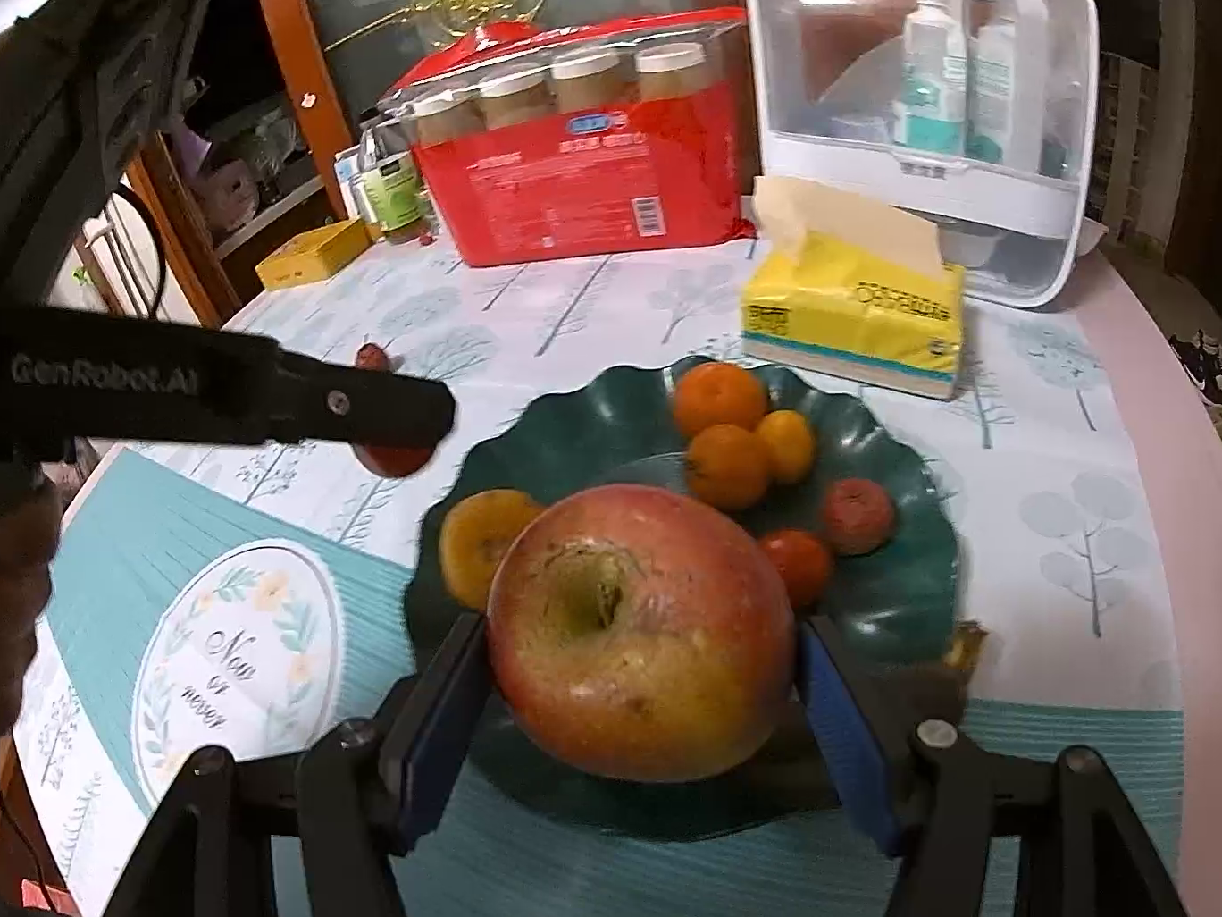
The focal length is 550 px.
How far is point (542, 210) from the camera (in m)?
0.445
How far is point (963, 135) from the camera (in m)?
0.271
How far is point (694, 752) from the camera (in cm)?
8.6
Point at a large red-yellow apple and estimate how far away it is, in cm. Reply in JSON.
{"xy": [638, 633], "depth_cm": 9.0}
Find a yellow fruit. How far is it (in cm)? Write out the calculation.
Position in the image: (481, 543)
Edge pixels: (447, 591), (509, 489)
Apparent size = sqrt((509 - 447)^2 + (591 - 489)^2) = 119 px
Physical size: about 5.0 cm
Depth = focal length * physical size / apparent size = 550 * 5.0 / 119 = 23.1 cm
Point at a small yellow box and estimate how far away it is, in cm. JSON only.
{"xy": [312, 257], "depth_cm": 60.0}
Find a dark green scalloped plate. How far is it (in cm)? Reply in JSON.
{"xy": [910, 597], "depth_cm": 19.9}
